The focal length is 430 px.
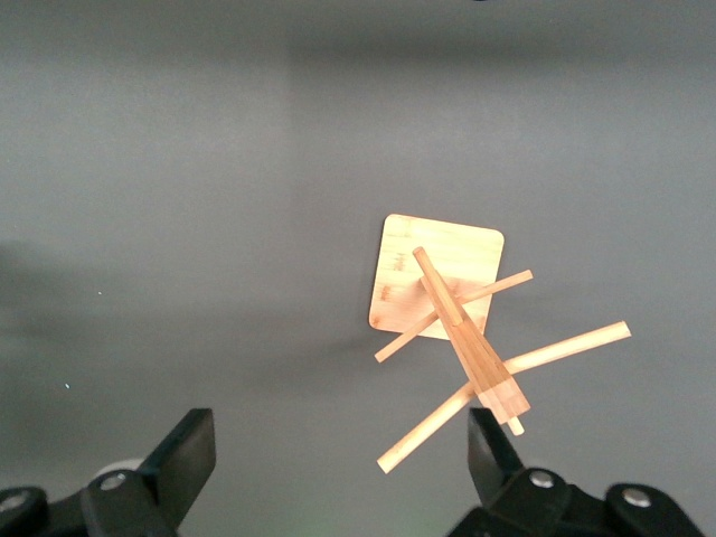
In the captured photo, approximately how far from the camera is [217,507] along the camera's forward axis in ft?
2.210

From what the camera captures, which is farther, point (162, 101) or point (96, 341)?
point (96, 341)

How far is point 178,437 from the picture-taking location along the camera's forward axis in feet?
0.416

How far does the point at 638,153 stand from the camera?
0.568 meters

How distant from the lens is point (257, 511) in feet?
2.212

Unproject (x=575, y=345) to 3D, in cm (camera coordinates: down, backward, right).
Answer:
(4.7, -27.2, 13.5)

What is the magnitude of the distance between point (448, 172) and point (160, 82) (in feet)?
1.294

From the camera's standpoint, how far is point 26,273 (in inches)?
23.93

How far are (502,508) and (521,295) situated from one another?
551mm

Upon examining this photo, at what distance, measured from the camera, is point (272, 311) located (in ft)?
2.014

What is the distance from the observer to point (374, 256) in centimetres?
59.8

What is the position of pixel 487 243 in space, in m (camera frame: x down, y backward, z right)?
(-0.036, -0.584, 0.170)

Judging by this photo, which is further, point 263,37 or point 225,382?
point 225,382

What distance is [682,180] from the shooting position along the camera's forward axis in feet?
1.883

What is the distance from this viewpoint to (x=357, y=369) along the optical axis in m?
0.629

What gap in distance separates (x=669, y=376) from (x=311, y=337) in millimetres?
525

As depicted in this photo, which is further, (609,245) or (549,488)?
(609,245)

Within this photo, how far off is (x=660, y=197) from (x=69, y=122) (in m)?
0.797

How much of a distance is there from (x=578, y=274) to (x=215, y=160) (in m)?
0.522

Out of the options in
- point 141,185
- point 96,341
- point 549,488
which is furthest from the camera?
point 96,341

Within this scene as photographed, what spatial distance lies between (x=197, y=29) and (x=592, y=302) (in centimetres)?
64.3

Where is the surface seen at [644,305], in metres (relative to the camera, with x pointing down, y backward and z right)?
(0.051, -0.607, 0.401)

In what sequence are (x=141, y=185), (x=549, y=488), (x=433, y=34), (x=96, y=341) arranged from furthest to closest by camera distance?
(x=96, y=341) → (x=141, y=185) → (x=433, y=34) → (x=549, y=488)
